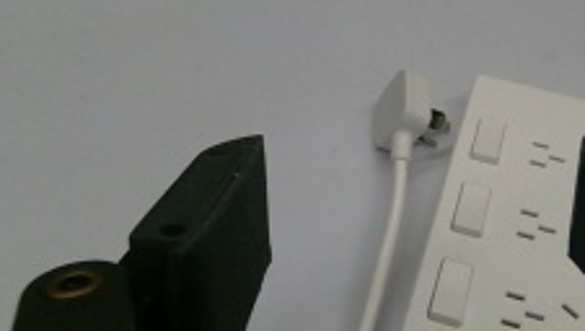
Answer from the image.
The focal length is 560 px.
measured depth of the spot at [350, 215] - 28.4 centimeters
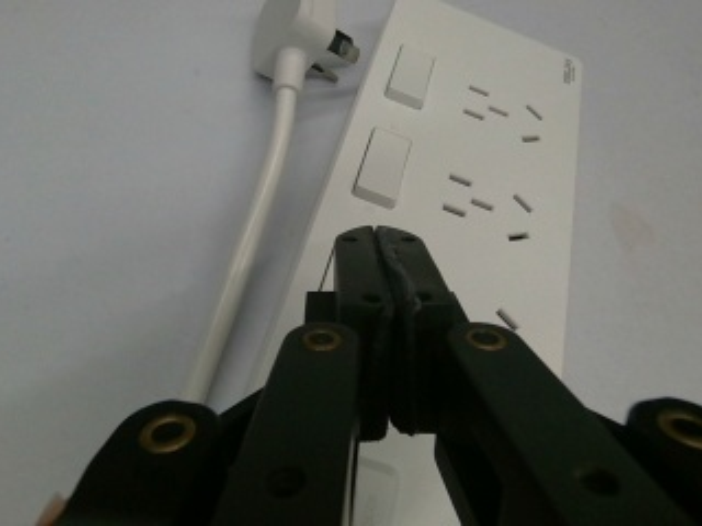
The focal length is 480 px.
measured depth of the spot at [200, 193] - 16.5 centimeters
